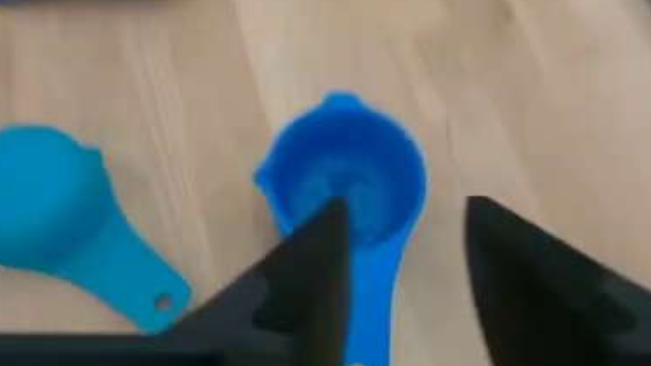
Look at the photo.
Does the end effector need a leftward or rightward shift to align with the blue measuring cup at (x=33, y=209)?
left
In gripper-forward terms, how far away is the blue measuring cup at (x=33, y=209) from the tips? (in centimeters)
13.4
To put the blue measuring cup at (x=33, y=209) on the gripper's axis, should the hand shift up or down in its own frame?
down
